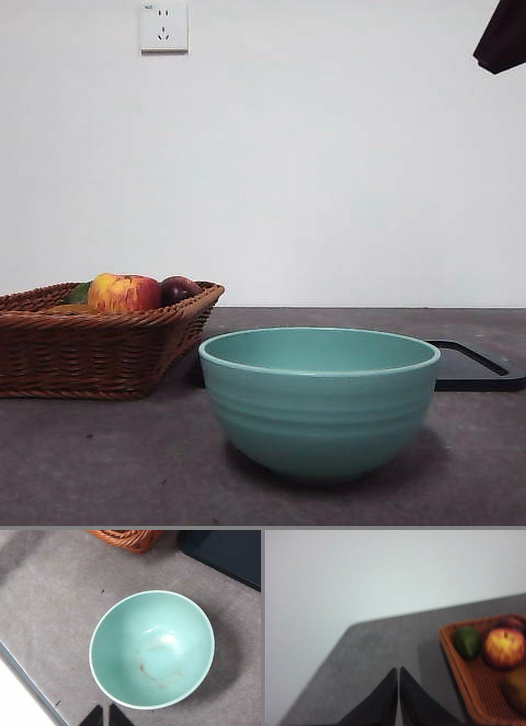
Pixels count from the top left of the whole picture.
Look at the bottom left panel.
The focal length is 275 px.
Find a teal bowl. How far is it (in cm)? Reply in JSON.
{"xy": [151, 648], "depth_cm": 31.6}
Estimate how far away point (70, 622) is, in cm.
37.6
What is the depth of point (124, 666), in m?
0.31
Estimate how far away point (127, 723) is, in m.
0.10
